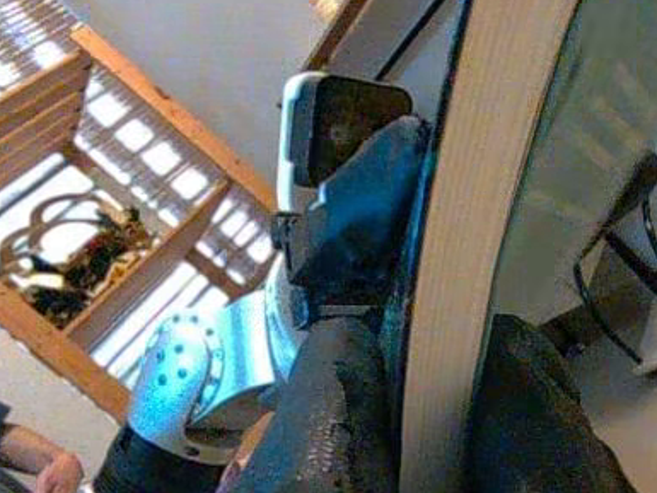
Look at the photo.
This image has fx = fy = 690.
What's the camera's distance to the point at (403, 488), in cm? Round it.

7

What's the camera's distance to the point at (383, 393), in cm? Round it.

7

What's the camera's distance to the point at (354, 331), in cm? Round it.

8

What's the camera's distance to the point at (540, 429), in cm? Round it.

6

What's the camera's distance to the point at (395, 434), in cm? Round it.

7

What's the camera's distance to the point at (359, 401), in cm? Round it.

7

